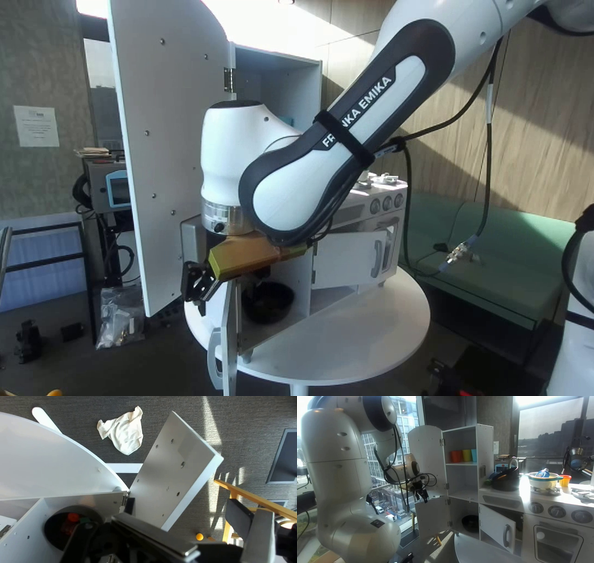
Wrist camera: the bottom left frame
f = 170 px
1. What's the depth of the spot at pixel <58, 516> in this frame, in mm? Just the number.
493
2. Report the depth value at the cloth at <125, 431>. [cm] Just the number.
128.4
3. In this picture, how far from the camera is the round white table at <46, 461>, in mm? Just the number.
544
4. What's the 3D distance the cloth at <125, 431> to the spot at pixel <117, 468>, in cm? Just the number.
33.7
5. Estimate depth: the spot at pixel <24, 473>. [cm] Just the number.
56.2
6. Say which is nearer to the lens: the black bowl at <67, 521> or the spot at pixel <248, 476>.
black bowl at <67, 521>
